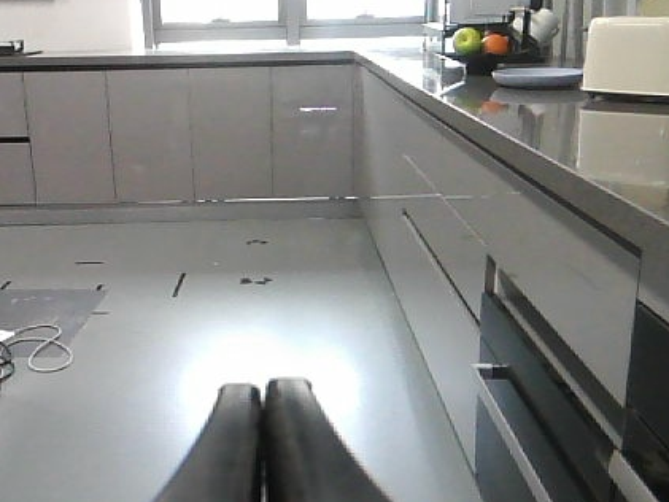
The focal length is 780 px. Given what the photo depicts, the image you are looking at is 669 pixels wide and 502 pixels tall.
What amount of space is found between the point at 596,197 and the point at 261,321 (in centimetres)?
186.0

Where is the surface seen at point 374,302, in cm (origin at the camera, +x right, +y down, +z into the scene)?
(13.9, 18.3, 282.8)

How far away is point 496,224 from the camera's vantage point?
136.6 centimetres

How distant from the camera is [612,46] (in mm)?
1580

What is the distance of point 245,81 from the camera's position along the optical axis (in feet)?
12.37

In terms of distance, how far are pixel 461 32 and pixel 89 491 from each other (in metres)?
1.56

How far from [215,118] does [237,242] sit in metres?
0.68

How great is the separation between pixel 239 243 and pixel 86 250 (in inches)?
27.01

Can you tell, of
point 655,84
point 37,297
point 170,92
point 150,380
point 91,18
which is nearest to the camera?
point 655,84

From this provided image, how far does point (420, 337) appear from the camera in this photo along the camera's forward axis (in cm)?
232.0

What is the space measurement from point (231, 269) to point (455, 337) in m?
1.57

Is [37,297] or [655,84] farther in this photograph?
[37,297]

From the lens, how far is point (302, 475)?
0.09m

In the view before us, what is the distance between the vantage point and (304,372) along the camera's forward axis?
227.7 centimetres

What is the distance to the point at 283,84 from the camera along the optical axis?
12.422 feet

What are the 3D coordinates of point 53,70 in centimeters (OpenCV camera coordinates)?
(-135.8, -87.4, 369.3)

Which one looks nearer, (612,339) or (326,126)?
(612,339)

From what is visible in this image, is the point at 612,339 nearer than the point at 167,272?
Yes

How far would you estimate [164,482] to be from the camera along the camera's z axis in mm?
1731

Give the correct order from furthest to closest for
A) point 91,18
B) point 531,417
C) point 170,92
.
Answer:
point 91,18, point 170,92, point 531,417

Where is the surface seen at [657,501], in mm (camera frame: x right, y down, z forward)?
(298, 233, 777)

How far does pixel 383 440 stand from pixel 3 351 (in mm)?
1246

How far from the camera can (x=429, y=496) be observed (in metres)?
1.71
